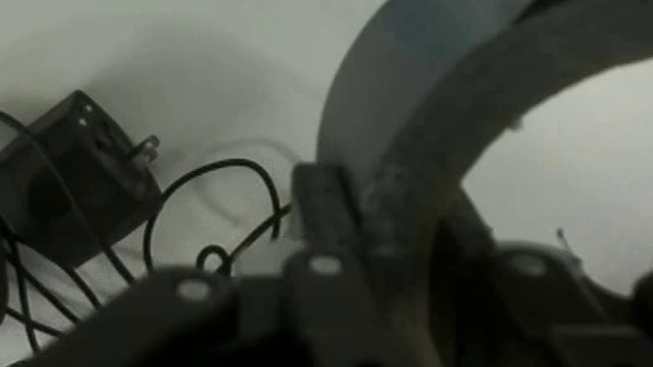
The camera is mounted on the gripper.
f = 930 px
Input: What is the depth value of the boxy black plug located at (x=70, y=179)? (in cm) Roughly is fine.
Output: From the lens, the boxy black plug located at (x=70, y=179) is about 38 cm away.
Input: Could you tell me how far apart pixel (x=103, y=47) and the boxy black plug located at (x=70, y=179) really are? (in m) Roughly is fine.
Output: As the crow flies, pixel (x=103, y=47) to the boxy black plug located at (x=70, y=179) is 0.06 m.
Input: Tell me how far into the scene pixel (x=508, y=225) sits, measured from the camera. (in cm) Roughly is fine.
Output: From the viewpoint of this photo, pixel (x=508, y=225) is 52 cm away.
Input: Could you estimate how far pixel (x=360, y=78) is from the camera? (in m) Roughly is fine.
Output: The range from the camera to pixel (x=360, y=78) is 0.16 m.
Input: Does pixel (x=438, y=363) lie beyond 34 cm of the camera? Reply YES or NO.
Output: NO.
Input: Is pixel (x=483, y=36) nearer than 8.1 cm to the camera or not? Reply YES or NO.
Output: NO.
